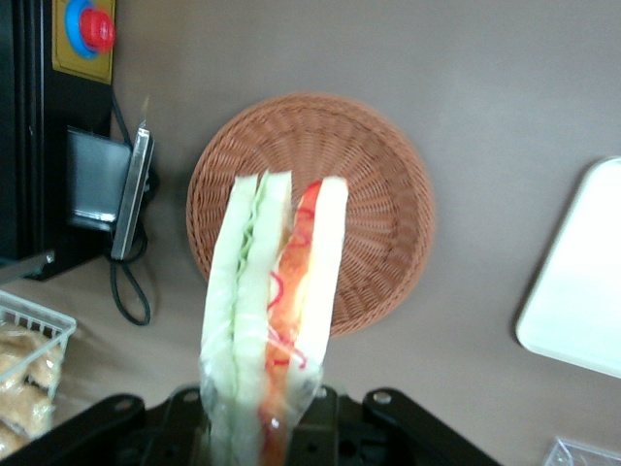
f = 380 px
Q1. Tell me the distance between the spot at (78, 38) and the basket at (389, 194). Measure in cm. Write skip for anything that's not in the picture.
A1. Straight line: 38.3 centimetres.

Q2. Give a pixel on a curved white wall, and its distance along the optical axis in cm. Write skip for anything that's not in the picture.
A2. skip

